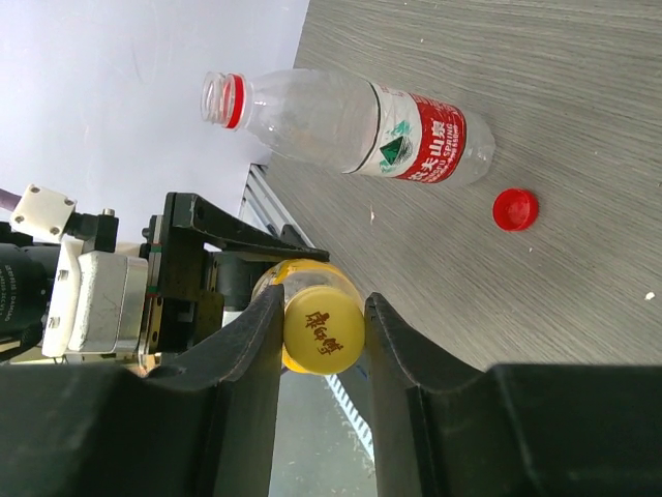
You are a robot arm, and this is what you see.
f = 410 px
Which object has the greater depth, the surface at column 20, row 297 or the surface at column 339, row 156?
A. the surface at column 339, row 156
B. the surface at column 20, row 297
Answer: A
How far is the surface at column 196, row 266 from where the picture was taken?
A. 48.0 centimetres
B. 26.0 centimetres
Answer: B
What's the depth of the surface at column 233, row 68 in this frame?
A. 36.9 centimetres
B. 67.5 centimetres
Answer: B
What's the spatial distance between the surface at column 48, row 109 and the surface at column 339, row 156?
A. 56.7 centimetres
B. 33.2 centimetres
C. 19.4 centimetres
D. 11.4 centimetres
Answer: A
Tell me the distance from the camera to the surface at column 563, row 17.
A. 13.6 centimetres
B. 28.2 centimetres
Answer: B
